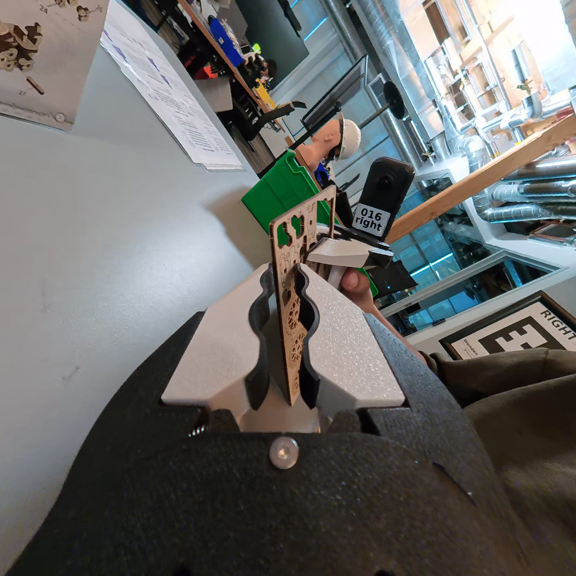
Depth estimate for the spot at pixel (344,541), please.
It's about 3.9cm away.

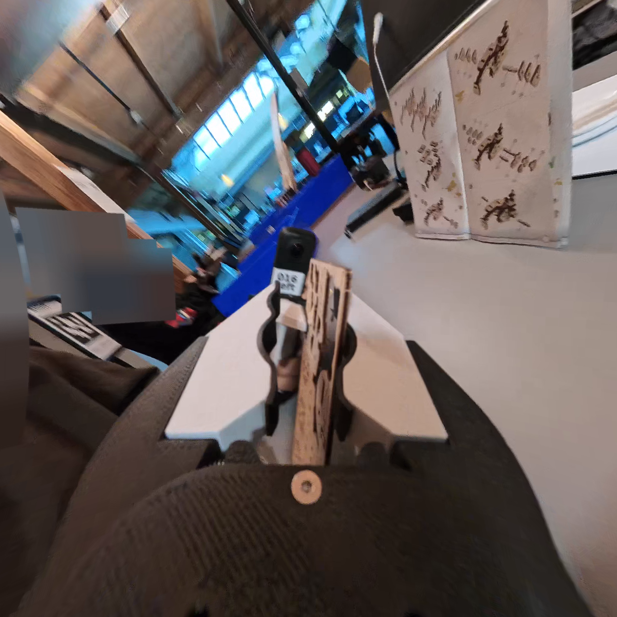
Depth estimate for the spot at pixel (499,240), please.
It's about 24.0cm away.

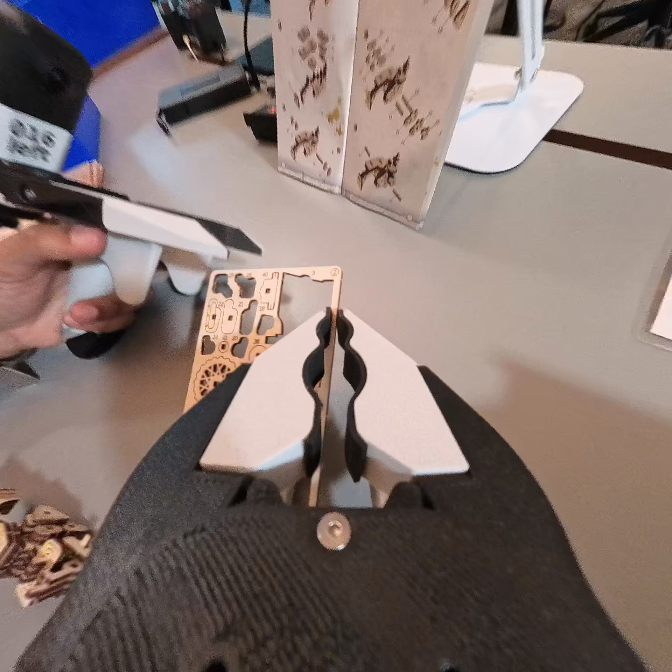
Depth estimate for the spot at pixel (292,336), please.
It's about 10.9cm away.

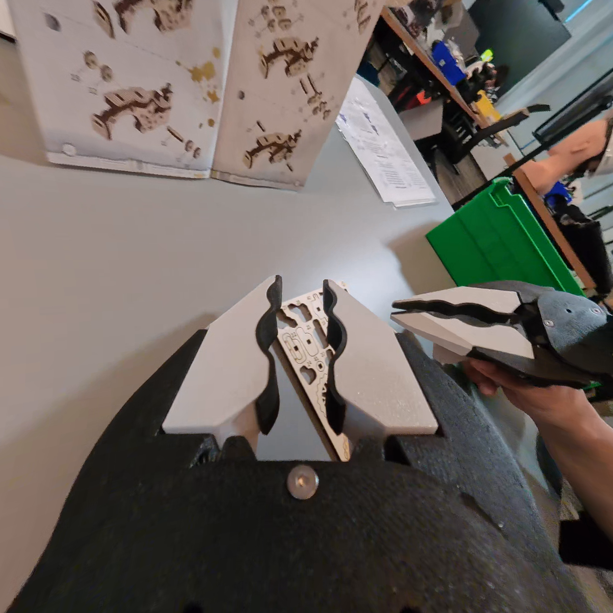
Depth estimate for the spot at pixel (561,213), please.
It's about 127.0cm away.

